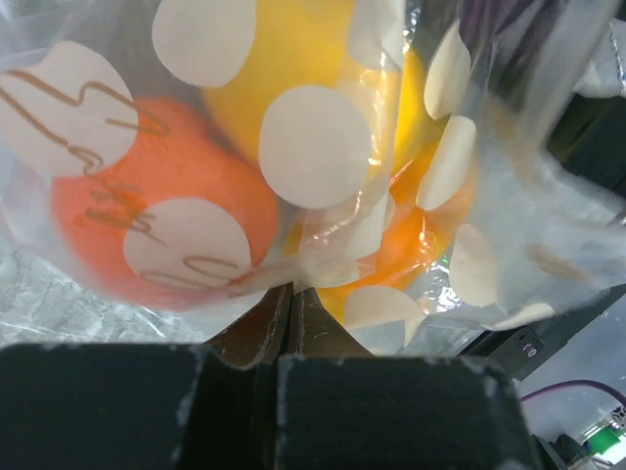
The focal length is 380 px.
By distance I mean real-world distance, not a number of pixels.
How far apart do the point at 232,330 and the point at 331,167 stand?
0.066 m

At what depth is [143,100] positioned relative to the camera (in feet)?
0.423

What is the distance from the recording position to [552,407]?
1.731ft

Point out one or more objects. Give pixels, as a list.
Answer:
- fake food [146, 206]

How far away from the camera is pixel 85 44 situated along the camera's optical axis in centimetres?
12.6

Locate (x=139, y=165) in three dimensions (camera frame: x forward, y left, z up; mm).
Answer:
(135, 61, 25)

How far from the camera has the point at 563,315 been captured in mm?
369

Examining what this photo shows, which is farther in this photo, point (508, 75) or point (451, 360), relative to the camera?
point (508, 75)

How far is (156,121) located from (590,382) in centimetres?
62.2

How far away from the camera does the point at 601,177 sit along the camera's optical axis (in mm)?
87

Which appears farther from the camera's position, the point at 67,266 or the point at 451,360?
the point at 67,266

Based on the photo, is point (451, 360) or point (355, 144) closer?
point (451, 360)

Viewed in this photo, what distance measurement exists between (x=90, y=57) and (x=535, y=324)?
0.396 metres

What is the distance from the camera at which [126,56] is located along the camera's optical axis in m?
0.125

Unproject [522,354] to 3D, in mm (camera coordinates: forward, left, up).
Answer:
(373, -207, -115)

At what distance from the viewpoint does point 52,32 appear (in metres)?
0.129

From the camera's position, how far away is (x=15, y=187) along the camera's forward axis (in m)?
0.151

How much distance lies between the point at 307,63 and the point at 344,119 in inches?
0.84
